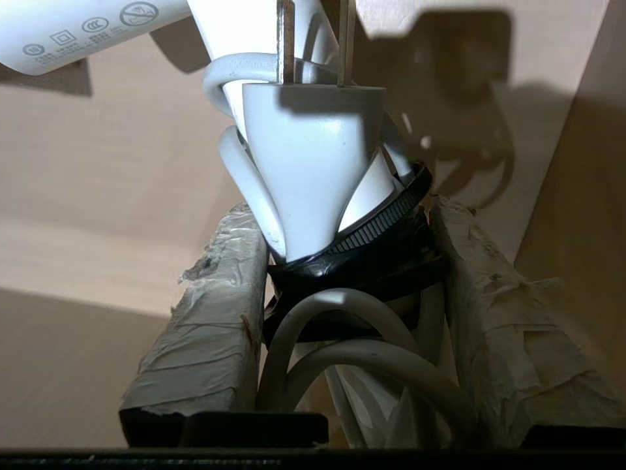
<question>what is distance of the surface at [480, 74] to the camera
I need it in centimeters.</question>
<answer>Close to 19.8 cm.</answer>
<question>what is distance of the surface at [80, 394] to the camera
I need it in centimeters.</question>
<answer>Close to 24.1 cm.</answer>
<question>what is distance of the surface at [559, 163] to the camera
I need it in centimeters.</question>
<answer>Close to 20.3 cm.</answer>
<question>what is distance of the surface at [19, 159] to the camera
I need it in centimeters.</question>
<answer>Close to 25.6 cm.</answer>
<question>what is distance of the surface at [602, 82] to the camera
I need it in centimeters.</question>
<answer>Close to 17.5 cm.</answer>
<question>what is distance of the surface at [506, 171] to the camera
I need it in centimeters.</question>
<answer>Close to 21.6 cm.</answer>
